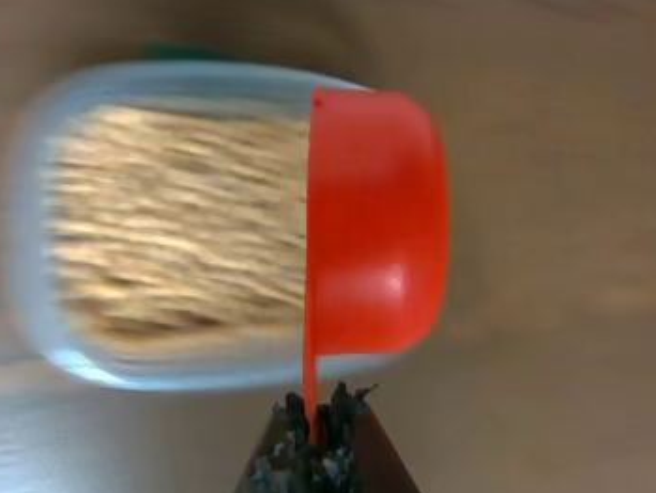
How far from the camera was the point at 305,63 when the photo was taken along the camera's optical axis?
1.031ft

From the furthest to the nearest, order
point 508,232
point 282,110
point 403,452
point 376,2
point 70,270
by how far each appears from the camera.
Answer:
point 508,232 → point 403,452 → point 376,2 → point 282,110 → point 70,270

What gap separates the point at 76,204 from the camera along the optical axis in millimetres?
216

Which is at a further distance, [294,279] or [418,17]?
[418,17]

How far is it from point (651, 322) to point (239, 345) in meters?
0.325

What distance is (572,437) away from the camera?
1.349 feet

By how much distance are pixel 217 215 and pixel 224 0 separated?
0.385 feet

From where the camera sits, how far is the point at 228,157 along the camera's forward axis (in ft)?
0.818

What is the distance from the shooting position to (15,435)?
0.874ft

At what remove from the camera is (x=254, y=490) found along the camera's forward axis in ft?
0.244

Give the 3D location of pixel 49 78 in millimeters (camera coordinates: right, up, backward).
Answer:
(-123, 74, -263)

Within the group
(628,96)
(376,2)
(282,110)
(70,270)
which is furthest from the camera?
(628,96)

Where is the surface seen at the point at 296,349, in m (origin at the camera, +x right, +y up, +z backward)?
(-0.014, -0.043, -0.254)

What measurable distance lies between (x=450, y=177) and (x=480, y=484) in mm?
189

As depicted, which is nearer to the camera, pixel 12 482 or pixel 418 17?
pixel 12 482

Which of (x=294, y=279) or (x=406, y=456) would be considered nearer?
(x=294, y=279)

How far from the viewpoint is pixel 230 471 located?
12.20 inches

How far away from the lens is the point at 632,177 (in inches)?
16.60

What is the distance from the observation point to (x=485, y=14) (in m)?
0.361

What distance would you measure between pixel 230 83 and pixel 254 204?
0.170 feet

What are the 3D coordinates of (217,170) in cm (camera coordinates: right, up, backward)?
(-4.5, 3.1, -24.7)
